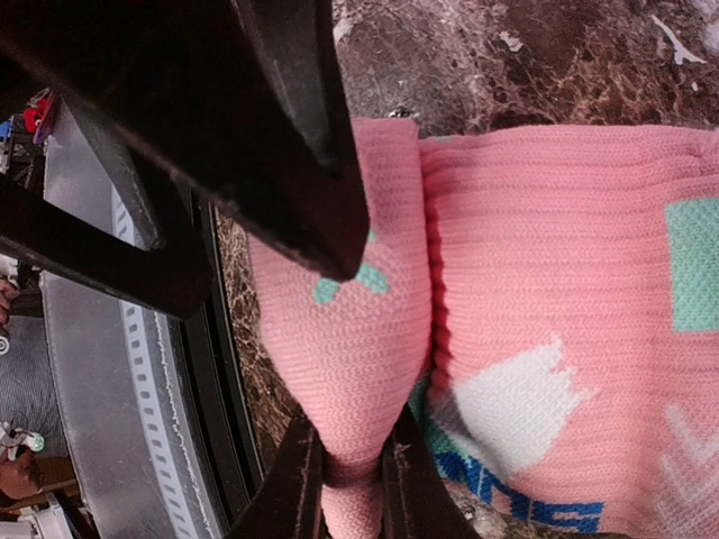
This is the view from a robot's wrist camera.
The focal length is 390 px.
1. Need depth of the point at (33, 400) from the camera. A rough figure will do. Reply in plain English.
In camera coordinates, the point at (33, 400) has a depth of 25 inches.
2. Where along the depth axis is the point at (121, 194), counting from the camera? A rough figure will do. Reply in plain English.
The point at (121, 194) lies at roughly 3 inches from the camera.
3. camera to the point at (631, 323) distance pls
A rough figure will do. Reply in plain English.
The camera is separated from the point at (631, 323) by 2 inches.
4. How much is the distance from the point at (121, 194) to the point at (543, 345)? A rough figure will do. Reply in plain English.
The point at (121, 194) and the point at (543, 345) sit about 4 inches from each other.
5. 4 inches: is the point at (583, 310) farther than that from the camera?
nope
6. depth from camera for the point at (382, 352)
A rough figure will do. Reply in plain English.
The estimated depth of the point at (382, 352) from the camera is 3 inches.
